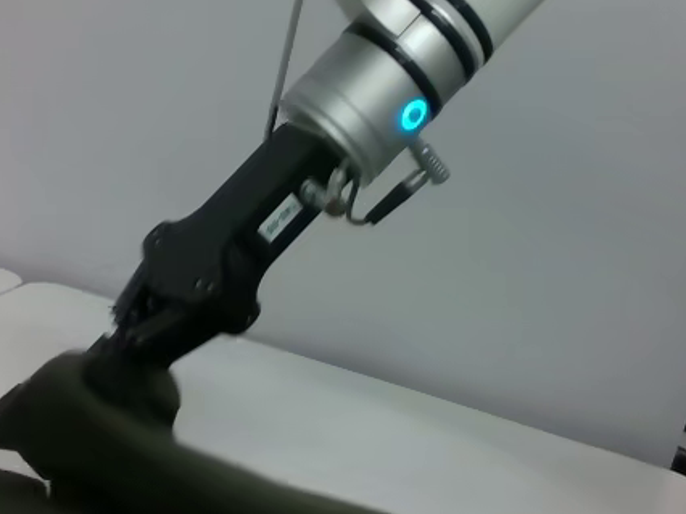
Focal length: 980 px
What depth would a depth sensor at the camera report for the point at (601, 398)? Roughly is fine. Say it as you would aloud. -> Eighty-three centimetres
What depth would a depth sensor at the camera report for the point at (50, 189)? Roughly is fine. Say it as you would aloud. -> Eighty-seven centimetres
What depth would a depth sensor at the camera report for the point at (50, 332)? Roughly is fine. Say it as you would aloud. -> Seventy-six centimetres
What depth would a depth sensor at the camera report for the point at (316, 455)? Roughly is fine. Say it as you would aloud. -> Sixty-seven centimetres
What depth would a depth sensor at the camera report for the point at (187, 297)? Roughly is fine. Say it as you would aloud. -> Forty-eight centimetres
What depth would a depth sensor at the camera report for the point at (82, 179)? Roughly is fine. Say it as you would aloud. -> Eighty-seven centimetres
How far from the camera would you say the point at (416, 57) is? Roughly is fine. Say it as you would aloud. -> Forty-seven centimetres
How far would I have to move to get from the point at (601, 398) to the point at (187, 297) in a straight line? Roughly is fine. Say it as you would aloud. -> Forty-seven centimetres
